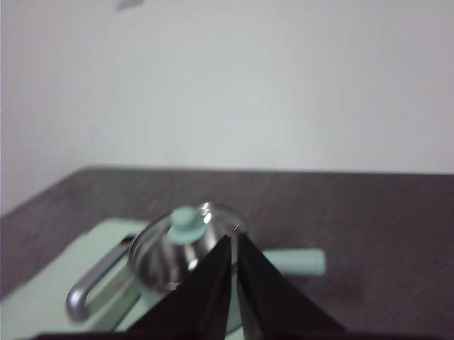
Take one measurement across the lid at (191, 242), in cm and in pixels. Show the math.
Real size ≈ 15.3 cm
Edges: (130, 263), (247, 224)
Size in pixels = sqrt((247 - 130)^2 + (263 - 224)^2) = 123 px
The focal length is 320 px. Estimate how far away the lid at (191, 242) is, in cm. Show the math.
Depth = focal length * real size / size in pixels = 320 * 15.3 / 123 = 39.8 cm
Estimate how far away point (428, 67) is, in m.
0.62
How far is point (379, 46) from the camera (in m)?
0.64
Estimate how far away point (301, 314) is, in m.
0.07
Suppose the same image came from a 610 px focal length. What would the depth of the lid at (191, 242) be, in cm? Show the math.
Depth = focal length * real size / size in pixels = 610 * 15.3 / 123 = 75.9 cm
